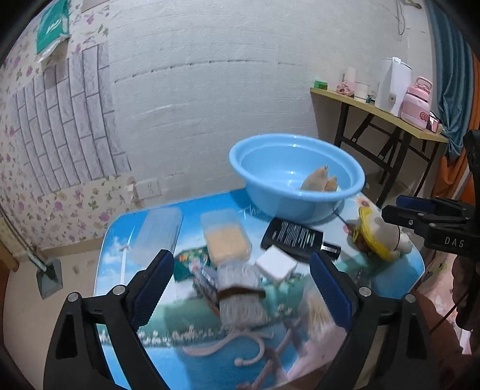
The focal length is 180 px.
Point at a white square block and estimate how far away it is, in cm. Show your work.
Position in the image: (276, 265)
Endpoints: (263, 275), (286, 254)
Apparent size = sqrt((286 - 263)^2 + (275 - 254)^2) = 31 px
Actual size ≈ 4.0 cm
Depth = focal length * actual size / apparent size = 180 * 4.0 / 31 = 23.2 cm
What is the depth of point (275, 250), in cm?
24.2
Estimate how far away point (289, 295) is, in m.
0.212
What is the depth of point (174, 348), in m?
0.154
